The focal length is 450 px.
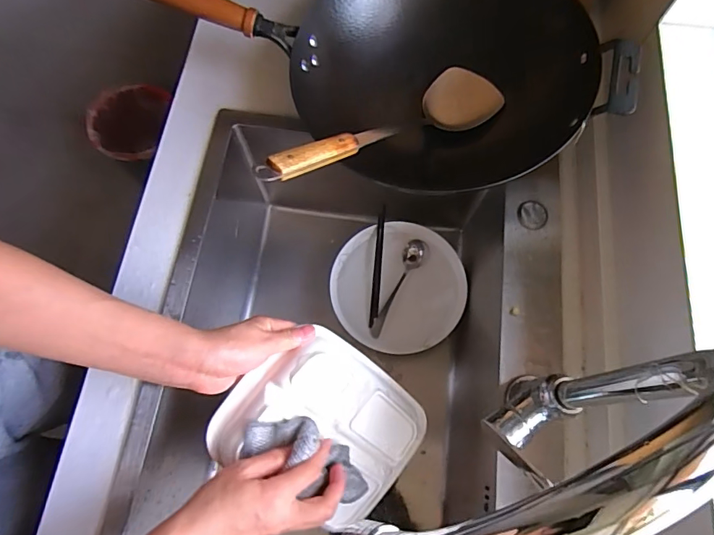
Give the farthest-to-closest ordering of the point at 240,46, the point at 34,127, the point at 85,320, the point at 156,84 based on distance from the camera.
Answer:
1. the point at 34,127
2. the point at 156,84
3. the point at 240,46
4. the point at 85,320

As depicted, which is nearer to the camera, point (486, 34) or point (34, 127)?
point (486, 34)

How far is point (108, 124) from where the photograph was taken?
1399 mm

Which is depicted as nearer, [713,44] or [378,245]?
[713,44]

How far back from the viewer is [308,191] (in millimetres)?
737

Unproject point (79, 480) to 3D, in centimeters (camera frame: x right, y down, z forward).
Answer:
(-26.9, 20.8, 45.4)

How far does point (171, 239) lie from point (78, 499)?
10.96 inches

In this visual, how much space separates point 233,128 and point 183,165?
0.078 metres

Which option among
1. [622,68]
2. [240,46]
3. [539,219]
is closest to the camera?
[622,68]

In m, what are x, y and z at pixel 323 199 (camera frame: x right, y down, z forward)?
(-0.054, -0.111, 0.740)

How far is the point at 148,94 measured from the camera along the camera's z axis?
1306mm

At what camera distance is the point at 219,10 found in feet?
1.659

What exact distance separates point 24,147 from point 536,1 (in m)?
1.543

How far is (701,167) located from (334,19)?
0.465 metres

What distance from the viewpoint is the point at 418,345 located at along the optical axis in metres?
0.650

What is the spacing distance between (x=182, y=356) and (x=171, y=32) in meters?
0.981

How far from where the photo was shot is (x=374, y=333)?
2.222 ft

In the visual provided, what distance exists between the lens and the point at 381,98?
1.915 ft

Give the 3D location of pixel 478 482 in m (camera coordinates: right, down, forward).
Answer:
(0.135, 0.237, 0.492)

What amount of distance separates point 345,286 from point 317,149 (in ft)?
0.965

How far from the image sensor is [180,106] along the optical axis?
58.8cm

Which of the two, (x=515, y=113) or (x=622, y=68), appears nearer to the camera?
(x=622, y=68)

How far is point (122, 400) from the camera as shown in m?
0.482
